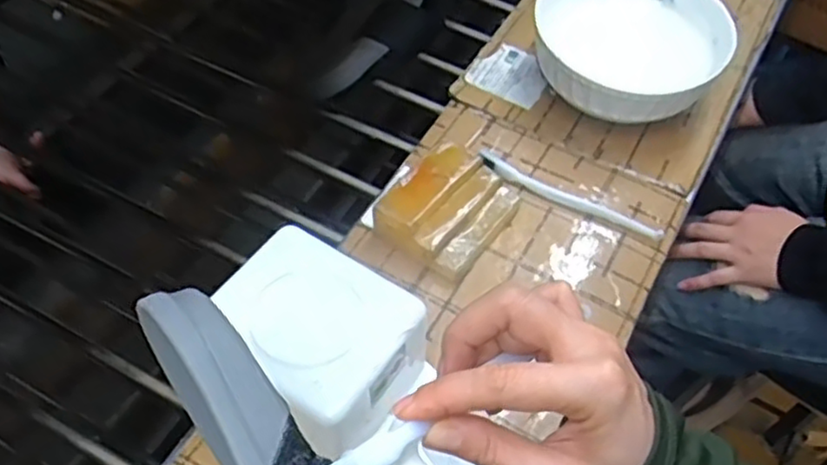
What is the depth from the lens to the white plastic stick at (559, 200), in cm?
57.5
